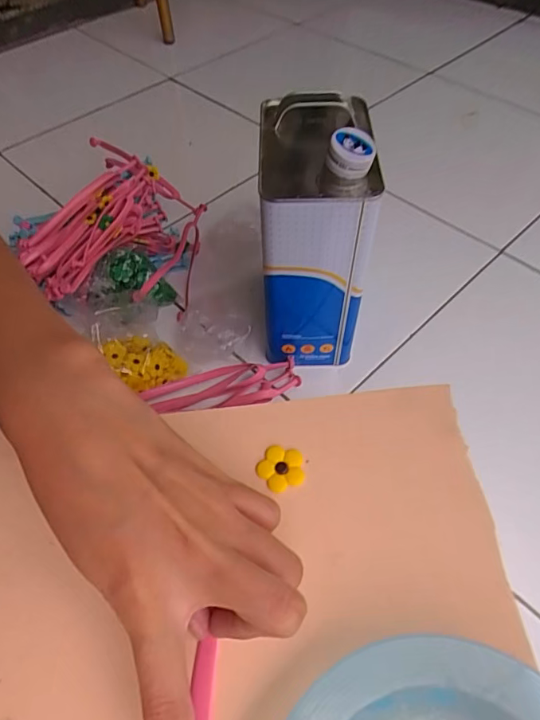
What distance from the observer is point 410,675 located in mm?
176

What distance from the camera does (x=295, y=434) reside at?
9.93 inches

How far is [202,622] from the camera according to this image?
192mm

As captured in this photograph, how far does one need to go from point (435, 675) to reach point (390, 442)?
0.338ft

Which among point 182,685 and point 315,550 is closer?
point 182,685

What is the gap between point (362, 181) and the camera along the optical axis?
383mm

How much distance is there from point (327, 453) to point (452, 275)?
0.54m

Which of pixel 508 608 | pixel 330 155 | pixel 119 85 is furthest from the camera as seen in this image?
pixel 119 85

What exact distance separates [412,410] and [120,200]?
1.631 ft

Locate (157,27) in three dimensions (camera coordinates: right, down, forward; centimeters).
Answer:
(-26.1, -77.1, 108.1)

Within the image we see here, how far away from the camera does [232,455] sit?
24.3 cm

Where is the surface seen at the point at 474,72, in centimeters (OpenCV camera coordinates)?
(43.9, -61.8, 100.1)

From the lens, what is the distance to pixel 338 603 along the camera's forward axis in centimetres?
20.6

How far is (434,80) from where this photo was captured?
963 millimetres

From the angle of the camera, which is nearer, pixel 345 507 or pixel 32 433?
pixel 32 433

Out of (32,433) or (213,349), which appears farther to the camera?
(213,349)

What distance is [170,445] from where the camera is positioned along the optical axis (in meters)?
0.20

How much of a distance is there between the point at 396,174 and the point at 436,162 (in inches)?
3.37

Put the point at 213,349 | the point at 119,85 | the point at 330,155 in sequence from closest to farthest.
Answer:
the point at 330,155 → the point at 213,349 → the point at 119,85

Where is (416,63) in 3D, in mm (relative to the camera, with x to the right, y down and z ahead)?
(332, -670, 1053)

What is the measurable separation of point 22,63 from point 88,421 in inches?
47.76

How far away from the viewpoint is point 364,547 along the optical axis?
0.719 feet

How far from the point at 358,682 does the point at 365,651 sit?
0.036ft
